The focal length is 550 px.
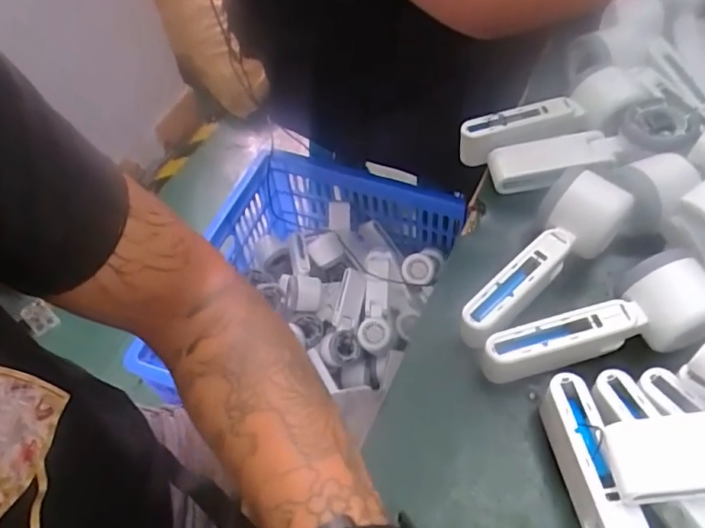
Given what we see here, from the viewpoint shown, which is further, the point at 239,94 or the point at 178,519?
the point at 239,94

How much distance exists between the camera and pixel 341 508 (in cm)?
25.3

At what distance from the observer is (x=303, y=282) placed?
90.6 cm

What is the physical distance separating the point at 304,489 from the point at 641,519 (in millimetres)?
183

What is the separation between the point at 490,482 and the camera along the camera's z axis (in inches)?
13.60

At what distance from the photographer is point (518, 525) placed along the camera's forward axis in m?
0.33

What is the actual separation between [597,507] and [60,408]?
0.30m

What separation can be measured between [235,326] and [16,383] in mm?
109

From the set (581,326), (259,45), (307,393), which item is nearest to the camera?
(307,393)

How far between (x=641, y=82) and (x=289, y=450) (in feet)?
1.35

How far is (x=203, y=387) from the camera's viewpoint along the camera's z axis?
306 millimetres

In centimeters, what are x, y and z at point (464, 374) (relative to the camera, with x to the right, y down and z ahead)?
(7.8, 7.7, 38.3)

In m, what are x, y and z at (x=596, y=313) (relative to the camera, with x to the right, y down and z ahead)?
(0.161, 0.033, 0.362)

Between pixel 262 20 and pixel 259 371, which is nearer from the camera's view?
pixel 259 371

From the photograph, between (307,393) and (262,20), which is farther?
(262,20)

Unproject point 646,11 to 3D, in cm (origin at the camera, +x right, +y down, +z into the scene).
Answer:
(27.0, -23.2, 50.4)

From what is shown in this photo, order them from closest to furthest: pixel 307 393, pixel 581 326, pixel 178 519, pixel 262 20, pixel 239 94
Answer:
pixel 307 393 → pixel 581 326 → pixel 178 519 → pixel 262 20 → pixel 239 94

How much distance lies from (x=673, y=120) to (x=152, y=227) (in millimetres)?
409

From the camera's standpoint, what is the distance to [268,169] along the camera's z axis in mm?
930

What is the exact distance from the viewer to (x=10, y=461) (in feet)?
0.84

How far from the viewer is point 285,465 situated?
10.56 inches

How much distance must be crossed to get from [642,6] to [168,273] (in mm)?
483

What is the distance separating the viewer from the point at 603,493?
0.30 m
